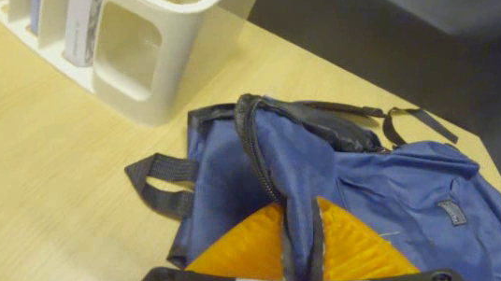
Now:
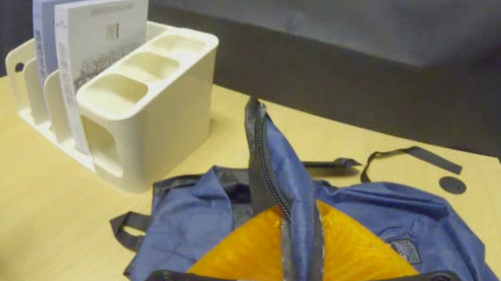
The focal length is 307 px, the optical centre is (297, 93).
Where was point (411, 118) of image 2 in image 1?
[416, 81]
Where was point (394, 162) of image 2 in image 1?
[405, 121]
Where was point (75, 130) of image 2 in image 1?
[72, 29]
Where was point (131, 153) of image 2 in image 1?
[174, 63]
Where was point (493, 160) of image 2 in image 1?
[476, 137]
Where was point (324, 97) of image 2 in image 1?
[341, 44]
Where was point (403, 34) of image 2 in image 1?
[439, 0]
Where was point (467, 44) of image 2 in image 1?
[492, 25]
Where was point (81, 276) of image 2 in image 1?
[92, 247]
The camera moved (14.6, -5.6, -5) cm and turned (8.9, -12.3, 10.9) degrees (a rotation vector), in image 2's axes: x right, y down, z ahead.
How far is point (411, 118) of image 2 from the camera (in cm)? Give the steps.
Same point in image 1: (416, 81)
Lens distortion: too large to triangulate
Estimated depth ≈ 59.0 cm
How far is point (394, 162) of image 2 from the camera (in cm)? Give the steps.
Same point in image 1: (405, 121)
Lens distortion: too large to triangulate
Estimated depth ≈ 53.1 cm
